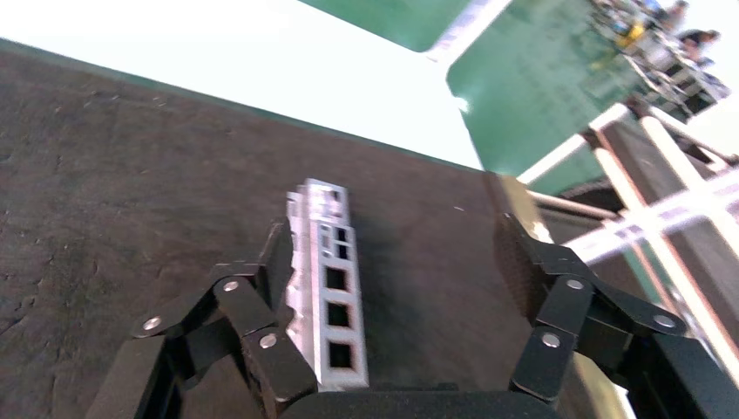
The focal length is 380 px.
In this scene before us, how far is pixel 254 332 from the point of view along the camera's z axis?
94 mm

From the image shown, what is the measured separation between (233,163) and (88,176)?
2.95 inches

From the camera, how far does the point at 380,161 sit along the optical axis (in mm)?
311

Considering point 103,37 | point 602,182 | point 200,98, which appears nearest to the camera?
point 200,98

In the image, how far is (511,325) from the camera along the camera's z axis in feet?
0.950

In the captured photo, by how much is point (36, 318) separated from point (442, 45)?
0.715m

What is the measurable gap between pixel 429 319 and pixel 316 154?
141 mm

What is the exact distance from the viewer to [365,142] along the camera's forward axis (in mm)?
316

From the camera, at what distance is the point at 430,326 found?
25.0 cm

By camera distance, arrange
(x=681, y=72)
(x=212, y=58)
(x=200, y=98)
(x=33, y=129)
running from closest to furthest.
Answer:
(x=33, y=129), (x=200, y=98), (x=212, y=58), (x=681, y=72)

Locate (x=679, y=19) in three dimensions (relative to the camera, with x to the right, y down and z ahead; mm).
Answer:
(3848, -2420, 4686)

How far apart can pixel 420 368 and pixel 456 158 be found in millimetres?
411

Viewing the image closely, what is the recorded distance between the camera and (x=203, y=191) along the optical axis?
0.715 ft

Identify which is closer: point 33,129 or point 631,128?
point 33,129

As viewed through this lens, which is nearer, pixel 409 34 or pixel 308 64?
pixel 308 64

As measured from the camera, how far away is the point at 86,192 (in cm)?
18.6

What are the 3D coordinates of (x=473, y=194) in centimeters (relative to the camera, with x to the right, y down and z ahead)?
(9.5, -1.8, 35.1)

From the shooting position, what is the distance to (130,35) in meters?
0.349

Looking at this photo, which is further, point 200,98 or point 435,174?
point 435,174

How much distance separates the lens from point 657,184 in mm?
792

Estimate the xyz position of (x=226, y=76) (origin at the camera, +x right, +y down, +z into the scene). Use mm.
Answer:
(-158, -151, 413)

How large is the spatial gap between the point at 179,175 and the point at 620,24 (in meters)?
6.067

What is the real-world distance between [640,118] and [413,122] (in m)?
0.540
